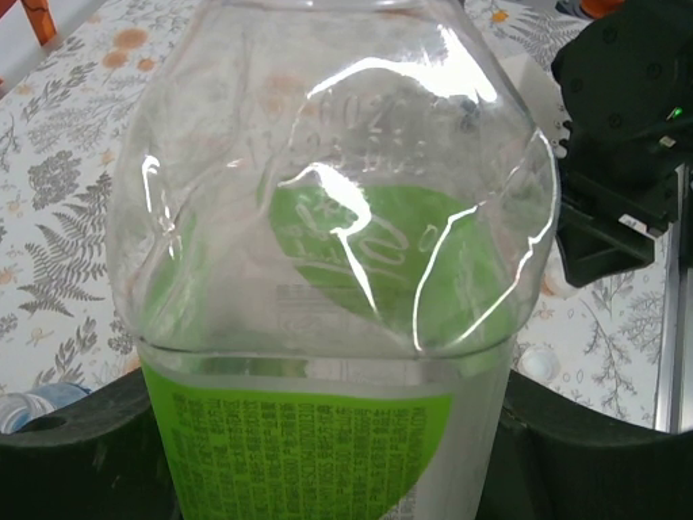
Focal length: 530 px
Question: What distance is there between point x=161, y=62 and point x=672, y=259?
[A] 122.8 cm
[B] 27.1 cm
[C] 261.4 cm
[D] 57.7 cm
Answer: D

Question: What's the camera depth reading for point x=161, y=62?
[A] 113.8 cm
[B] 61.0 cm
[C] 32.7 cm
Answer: B

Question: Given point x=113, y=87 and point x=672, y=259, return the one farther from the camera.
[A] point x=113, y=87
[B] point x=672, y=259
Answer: A

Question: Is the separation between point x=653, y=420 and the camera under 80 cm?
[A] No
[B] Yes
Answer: B

